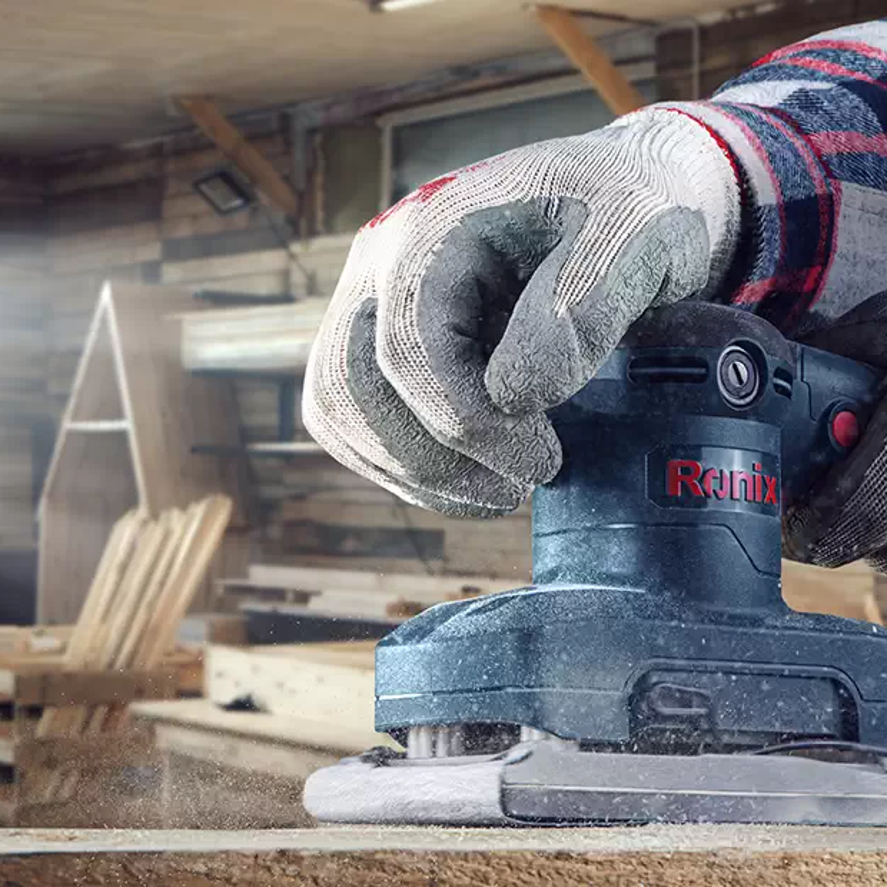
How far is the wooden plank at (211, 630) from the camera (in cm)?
477.7
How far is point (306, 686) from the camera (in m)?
2.92
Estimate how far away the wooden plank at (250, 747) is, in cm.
285.2
